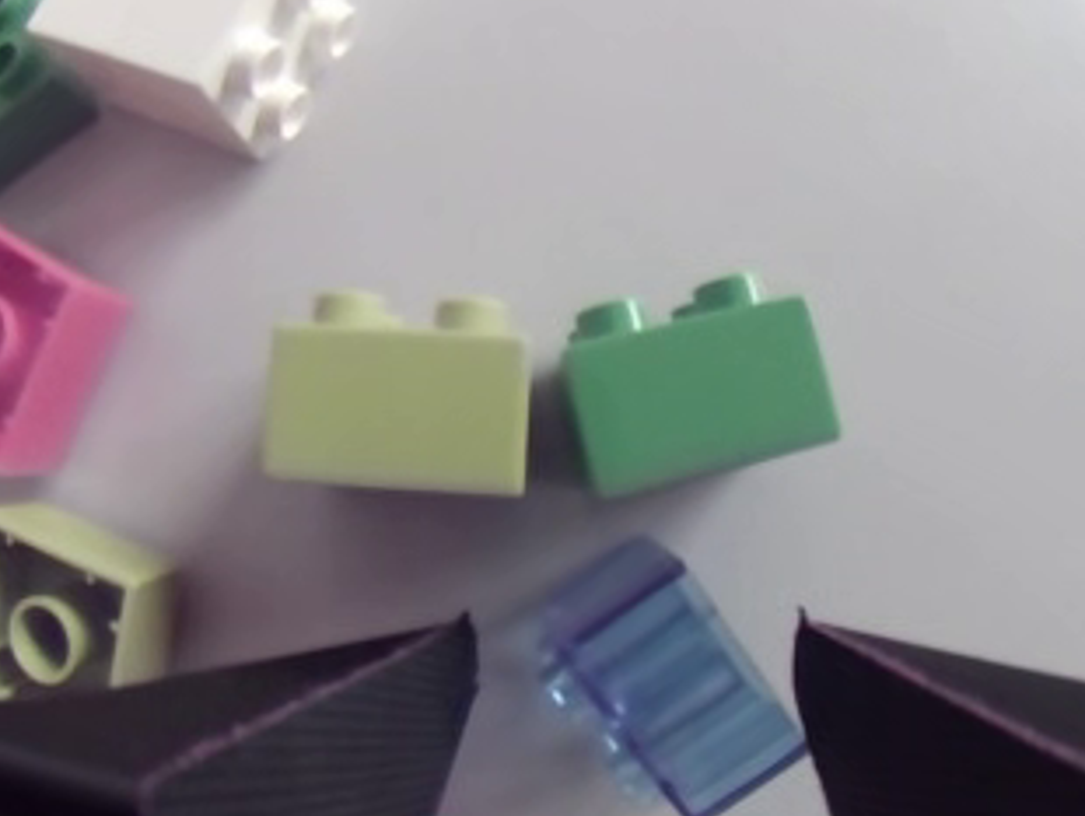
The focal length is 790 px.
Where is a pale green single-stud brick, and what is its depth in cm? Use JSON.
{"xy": [71, 593], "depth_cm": 9.3}
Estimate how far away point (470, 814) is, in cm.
11.9
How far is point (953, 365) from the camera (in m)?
0.13
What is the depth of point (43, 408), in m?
0.10
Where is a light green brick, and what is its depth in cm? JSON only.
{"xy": [397, 397], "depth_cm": 9.0}
